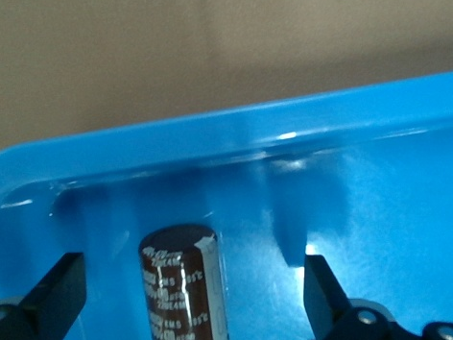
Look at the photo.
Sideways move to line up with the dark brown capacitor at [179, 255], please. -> left 0.3 cm
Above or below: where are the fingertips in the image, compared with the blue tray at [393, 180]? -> below
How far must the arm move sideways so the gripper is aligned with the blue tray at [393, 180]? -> right 8.1 cm
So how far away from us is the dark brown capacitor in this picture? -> 12.8 cm
